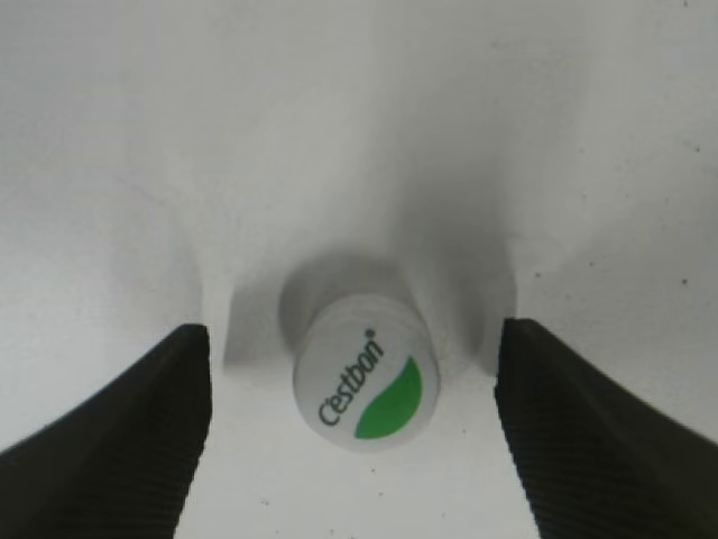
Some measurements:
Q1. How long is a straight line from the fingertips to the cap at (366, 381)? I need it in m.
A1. 0.015 m

